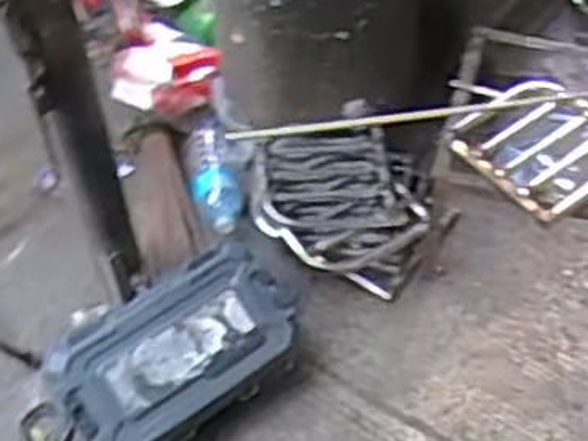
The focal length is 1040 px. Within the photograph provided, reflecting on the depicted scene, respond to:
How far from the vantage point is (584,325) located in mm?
1782

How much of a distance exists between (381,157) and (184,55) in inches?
17.29

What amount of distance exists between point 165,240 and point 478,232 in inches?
22.87

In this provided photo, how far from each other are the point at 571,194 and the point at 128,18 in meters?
1.015

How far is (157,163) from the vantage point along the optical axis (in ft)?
6.620

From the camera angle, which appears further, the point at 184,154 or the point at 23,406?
the point at 184,154

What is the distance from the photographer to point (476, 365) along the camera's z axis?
1.754m

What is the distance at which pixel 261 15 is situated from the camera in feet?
5.820

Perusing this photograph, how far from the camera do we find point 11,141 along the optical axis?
2310 mm

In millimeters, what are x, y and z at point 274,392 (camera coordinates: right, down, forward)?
(-32, 282, 1725)

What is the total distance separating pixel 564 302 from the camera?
5.966 ft

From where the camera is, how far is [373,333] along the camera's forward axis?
71.08 inches

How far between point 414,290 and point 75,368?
2.001ft

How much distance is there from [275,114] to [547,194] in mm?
585

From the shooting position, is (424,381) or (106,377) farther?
(424,381)

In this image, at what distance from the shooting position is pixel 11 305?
191.3 centimetres

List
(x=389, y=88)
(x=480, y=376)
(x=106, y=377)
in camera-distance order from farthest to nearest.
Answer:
(x=389, y=88), (x=480, y=376), (x=106, y=377)

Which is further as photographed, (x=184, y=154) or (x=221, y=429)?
(x=184, y=154)

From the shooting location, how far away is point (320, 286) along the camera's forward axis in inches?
72.04

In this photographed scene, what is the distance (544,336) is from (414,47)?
59.1cm

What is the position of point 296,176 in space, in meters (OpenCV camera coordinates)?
(0.005, -0.080, 1.894)

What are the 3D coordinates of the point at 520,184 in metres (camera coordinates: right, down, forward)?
(0.352, -0.056, 1.603)

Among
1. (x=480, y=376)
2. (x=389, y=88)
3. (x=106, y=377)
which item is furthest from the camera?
(x=389, y=88)
